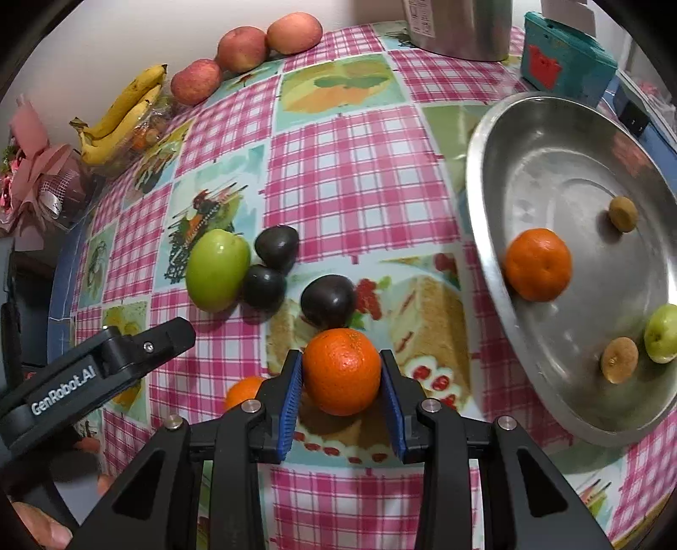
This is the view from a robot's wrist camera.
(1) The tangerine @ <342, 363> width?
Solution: 3.2 centimeters
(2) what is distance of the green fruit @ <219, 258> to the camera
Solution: 13.2 centimeters
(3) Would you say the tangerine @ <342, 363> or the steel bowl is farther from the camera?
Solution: The steel bowl
